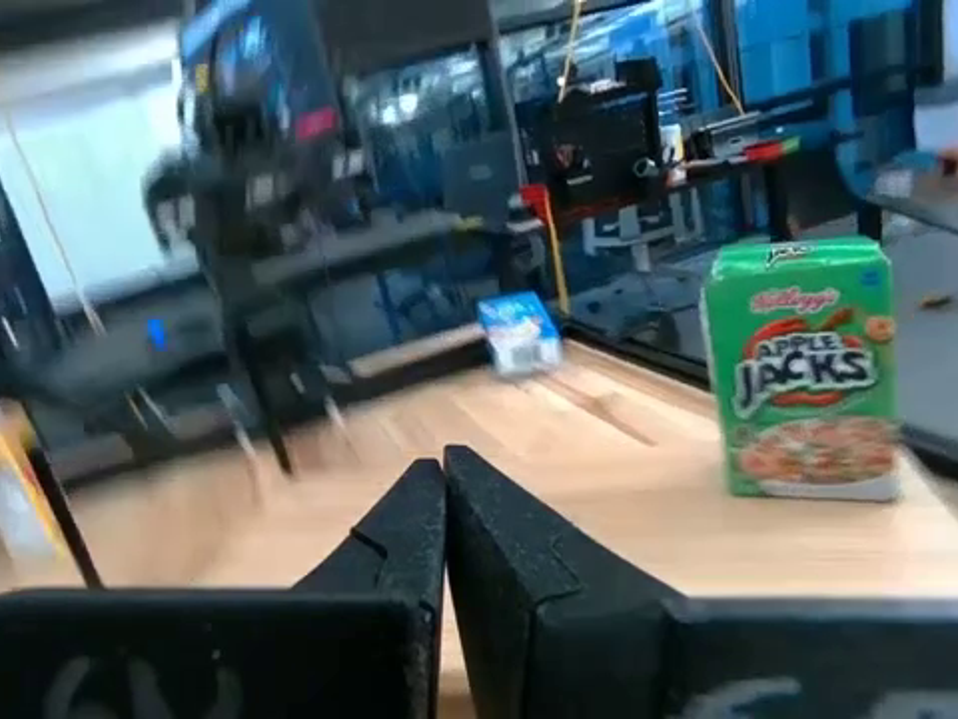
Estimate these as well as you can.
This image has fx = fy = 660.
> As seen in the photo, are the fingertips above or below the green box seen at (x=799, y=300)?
In the photo, the fingertips are below the green box seen at (x=799, y=300).
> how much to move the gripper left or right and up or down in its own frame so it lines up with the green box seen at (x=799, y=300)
Move the gripper 18.4 centimeters to the right and 2.3 centimeters down.
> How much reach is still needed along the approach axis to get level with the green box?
It's 20.0 centimeters.
